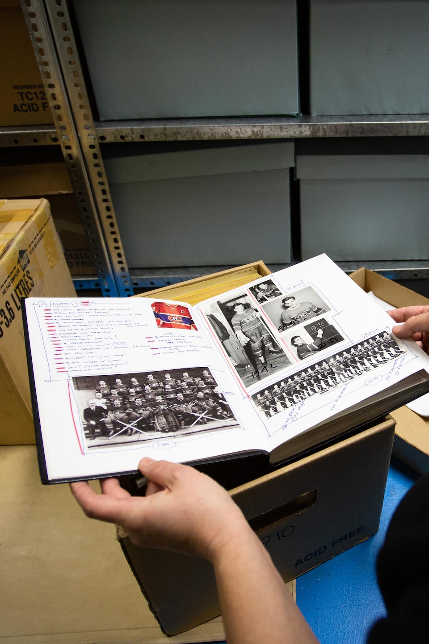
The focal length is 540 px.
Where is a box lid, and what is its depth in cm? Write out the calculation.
Pixel: (199, 162)
Opposite edges: (105, 169), (293, 154)
Apparent span = √((293 − 105)² + (169 − 154)²) = 189 px
Actual span ≈ 32.7 cm
Distance = focal length × actual span ÷ apparent span = 540 × 32.7 ÷ 189 = 93.4 cm
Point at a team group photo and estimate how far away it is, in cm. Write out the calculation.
Pixel: (150, 405)
Opposite edges: (79, 409), (225, 402)
Apparent span = √((225 − 79)² + (409 − 402)²) = 146 px
Actual span ≈ 14.5 cm
Distance = focal length × actual span ÷ apparent span = 540 × 14.5 ÷ 146 = 53.6 cm
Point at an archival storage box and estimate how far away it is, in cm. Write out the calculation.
Pixel: (281, 523)
Opposite edges: (150, 602), (389, 457)
Apparent span = √((389 − 150)² + (602 − 457)²) = 280 px
Actual span ≈ 33.0 cm
Distance = focal length × actual span ÷ apparent span = 540 × 33.0 ÷ 280 = 63.6 cm
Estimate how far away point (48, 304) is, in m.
0.59
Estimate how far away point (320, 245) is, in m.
1.06
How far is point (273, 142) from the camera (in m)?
0.91
